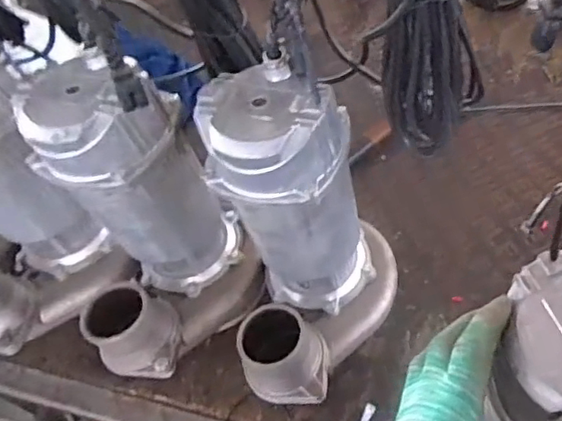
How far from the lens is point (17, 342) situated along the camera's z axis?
80.5 centimetres

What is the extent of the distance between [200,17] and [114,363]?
40.8cm

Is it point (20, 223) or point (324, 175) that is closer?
point (324, 175)

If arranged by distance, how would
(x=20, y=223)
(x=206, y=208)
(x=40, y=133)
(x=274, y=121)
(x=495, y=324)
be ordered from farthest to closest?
(x=20, y=223)
(x=206, y=208)
(x=40, y=133)
(x=274, y=121)
(x=495, y=324)

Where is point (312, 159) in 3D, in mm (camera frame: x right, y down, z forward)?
(32, -47, 512)

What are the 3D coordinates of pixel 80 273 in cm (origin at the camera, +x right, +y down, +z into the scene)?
(-26.1, 8.3, 85.2)

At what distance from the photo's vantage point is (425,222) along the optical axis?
2.836 ft

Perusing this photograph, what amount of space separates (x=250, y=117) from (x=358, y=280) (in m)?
0.29

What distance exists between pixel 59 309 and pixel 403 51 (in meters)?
0.59

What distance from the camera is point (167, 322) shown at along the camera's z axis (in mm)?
701

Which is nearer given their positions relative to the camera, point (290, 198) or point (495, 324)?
point (495, 324)

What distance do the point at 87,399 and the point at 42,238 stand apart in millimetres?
218

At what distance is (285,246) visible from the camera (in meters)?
0.61

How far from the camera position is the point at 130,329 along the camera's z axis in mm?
672

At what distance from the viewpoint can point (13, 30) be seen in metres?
0.77

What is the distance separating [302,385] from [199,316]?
18.0cm

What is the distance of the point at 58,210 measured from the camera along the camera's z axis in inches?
31.52

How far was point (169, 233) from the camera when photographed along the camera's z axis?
681 millimetres

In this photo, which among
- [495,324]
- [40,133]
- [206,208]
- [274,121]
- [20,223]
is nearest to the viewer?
[495,324]

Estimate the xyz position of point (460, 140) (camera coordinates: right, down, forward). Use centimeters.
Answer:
(28.4, -11.1, 84.3)

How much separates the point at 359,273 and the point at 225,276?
0.18 m

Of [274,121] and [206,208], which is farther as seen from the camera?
[206,208]

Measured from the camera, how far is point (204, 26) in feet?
1.87
